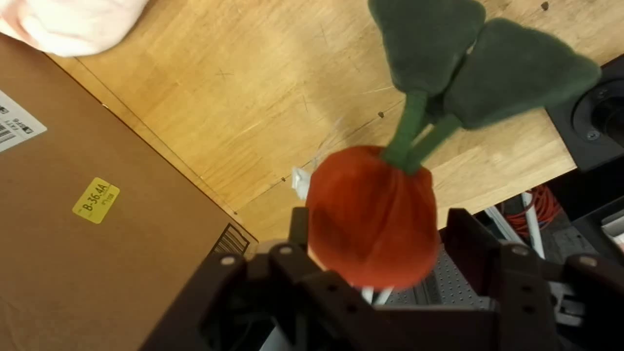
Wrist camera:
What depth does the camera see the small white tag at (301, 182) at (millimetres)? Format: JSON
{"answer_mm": 407}
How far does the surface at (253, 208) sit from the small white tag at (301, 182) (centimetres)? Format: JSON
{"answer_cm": 8.1}
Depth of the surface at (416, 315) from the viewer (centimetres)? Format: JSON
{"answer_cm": 9.3}
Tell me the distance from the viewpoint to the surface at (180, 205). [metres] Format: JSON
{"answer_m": 0.409}
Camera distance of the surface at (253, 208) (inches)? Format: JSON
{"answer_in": 17.6}
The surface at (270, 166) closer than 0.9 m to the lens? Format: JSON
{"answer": true}
